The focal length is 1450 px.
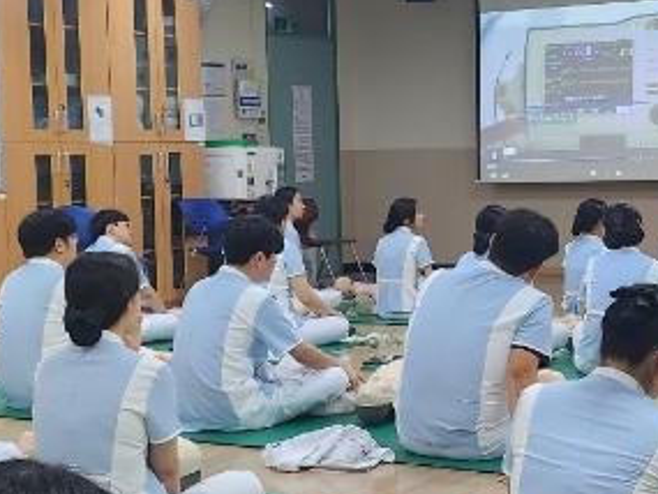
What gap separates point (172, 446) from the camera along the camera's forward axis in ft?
13.1

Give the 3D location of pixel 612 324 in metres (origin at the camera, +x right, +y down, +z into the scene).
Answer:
(0.58, 0.16, 2.92)

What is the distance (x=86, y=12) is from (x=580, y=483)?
7.99 meters

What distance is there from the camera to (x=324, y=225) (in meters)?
14.5

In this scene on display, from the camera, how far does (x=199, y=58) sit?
456 inches

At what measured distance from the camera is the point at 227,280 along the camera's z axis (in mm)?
5815

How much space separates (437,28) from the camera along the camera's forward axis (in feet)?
45.6

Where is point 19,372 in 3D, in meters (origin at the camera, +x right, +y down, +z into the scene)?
(-1.34, 0.55, 6.40)

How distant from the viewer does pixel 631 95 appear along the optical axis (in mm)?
12593

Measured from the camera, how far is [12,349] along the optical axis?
6.38 m

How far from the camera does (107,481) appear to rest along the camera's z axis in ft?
12.8

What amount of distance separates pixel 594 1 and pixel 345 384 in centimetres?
742

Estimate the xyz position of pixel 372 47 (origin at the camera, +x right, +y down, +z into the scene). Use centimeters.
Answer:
(44, -196, 1427)

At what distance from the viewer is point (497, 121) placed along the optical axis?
1343cm

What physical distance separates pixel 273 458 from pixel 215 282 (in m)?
0.81

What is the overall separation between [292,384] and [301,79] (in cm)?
804

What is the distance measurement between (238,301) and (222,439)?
59 centimetres

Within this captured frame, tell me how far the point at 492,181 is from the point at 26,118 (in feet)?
16.9
